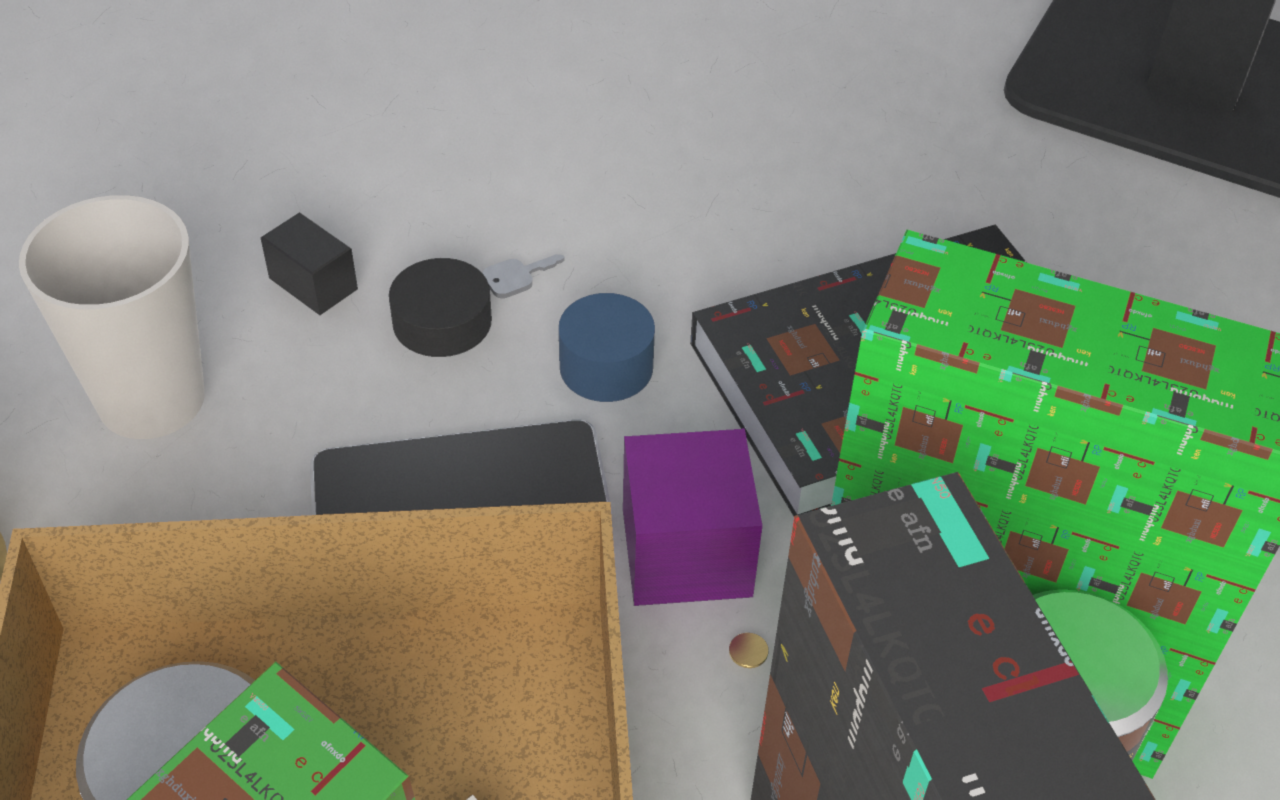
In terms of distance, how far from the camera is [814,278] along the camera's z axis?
0.878 metres

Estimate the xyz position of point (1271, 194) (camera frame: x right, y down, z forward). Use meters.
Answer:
(0.382, -0.124, 0.968)

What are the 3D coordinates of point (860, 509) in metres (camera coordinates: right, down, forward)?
(0.074, 0.037, 0.537)

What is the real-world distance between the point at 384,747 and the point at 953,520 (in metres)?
0.302

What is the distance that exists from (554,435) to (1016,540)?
27.5 centimetres

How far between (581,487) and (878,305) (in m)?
0.255

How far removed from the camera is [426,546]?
720mm

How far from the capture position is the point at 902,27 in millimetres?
1075

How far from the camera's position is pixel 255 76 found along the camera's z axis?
1026 millimetres

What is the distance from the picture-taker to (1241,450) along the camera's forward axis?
553 mm

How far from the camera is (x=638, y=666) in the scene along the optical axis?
29.28 inches

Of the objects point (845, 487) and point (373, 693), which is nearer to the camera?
point (845, 487)

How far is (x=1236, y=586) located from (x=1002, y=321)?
136 mm

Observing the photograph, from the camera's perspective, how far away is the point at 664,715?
0.727m

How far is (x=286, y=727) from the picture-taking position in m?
0.606

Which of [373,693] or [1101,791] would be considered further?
[373,693]

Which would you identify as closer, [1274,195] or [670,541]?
[670,541]
